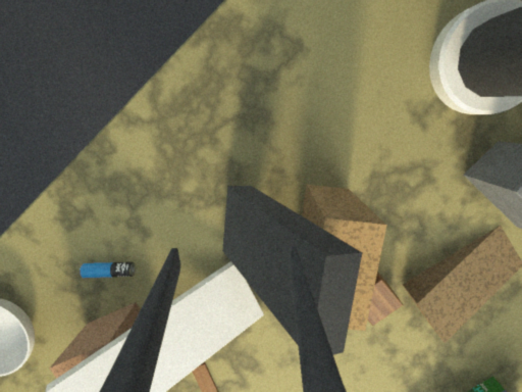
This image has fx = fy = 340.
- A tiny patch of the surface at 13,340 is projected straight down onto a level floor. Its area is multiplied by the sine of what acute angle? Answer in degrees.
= 90
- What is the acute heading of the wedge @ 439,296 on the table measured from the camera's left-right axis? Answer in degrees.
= 36
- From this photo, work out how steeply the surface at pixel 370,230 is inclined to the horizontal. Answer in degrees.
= 0
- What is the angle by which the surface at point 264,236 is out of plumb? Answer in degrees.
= 26
